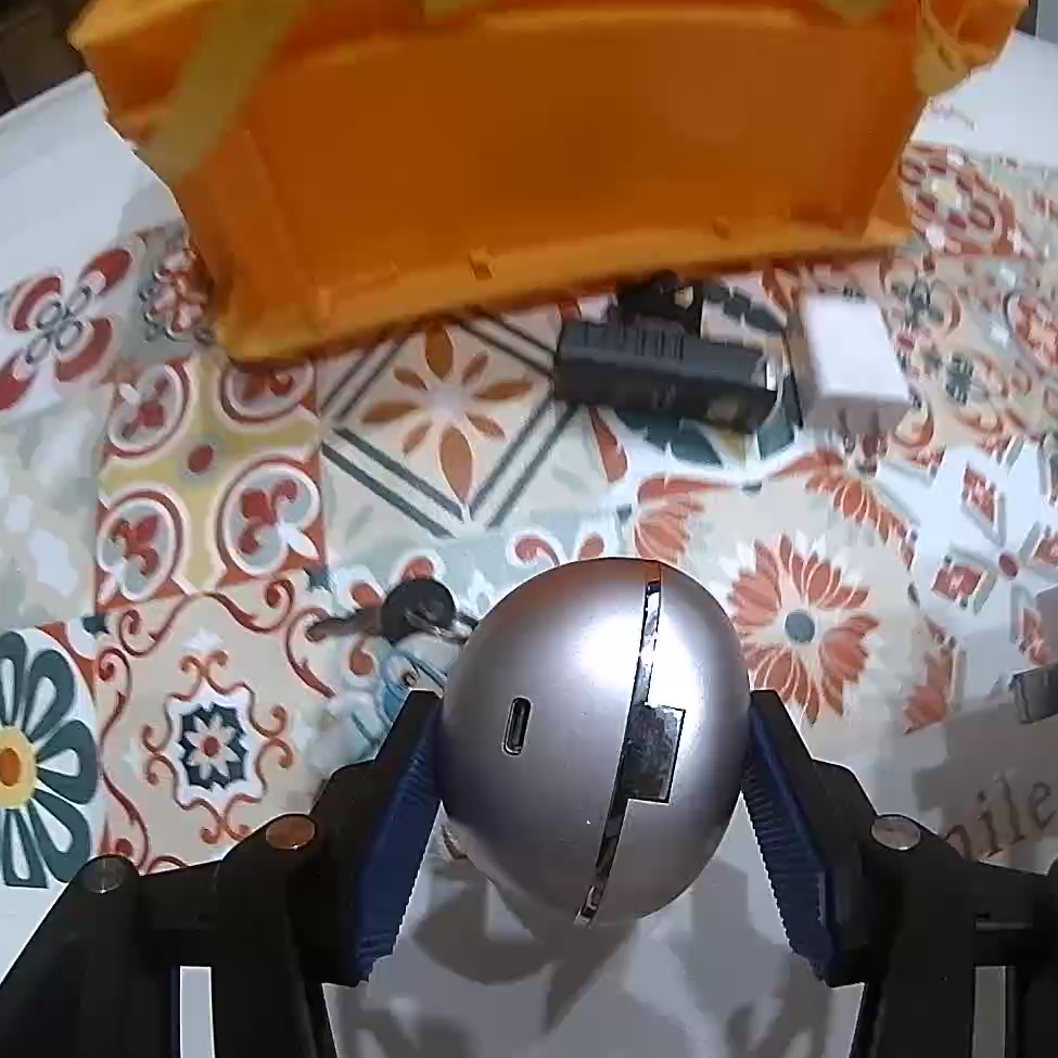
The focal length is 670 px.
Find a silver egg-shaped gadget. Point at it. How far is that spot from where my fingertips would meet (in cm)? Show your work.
Where the fingertips would meet: at (590, 712), depth ≈ 13.1 cm
Silver egg-shaped gadget: at (594, 739), depth ≈ 9.5 cm
Forward = object depth - fingertip depth = 9.5 - 13.1 = -3.6 cm
Right of the fingertips ≈ 0.1 cm
Down from the fingertips ≈ -0.5 cm
Straight-line distance = √(forward² + right² + down²) = √((-3.6)² + 0.1² + (-0.5)²) = 3.6 cm
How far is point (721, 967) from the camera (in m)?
0.16
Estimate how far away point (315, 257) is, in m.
0.20
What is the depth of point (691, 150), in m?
0.20
